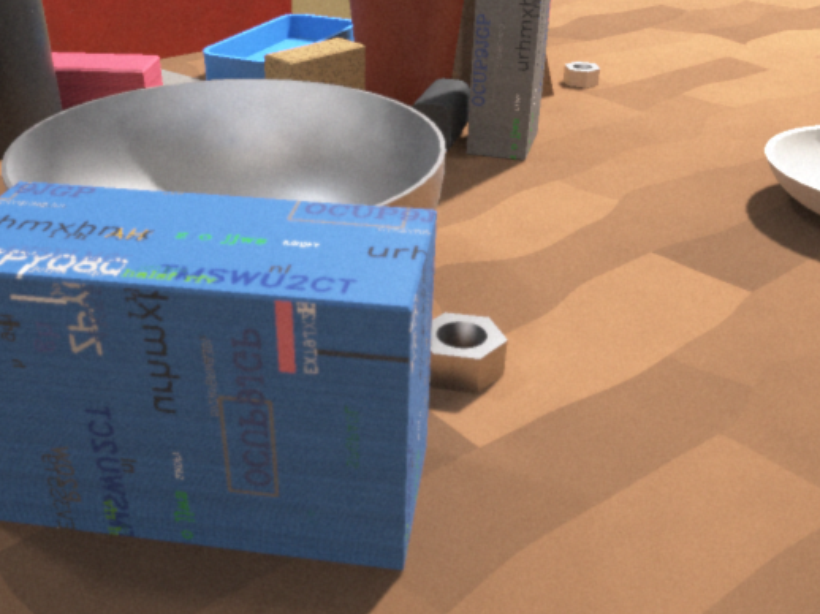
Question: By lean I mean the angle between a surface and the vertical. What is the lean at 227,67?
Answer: 0°.

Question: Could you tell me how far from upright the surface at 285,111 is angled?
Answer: 7°.

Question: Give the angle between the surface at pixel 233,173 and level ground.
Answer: 50°.

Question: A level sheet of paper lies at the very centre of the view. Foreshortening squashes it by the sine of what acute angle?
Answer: 30°.

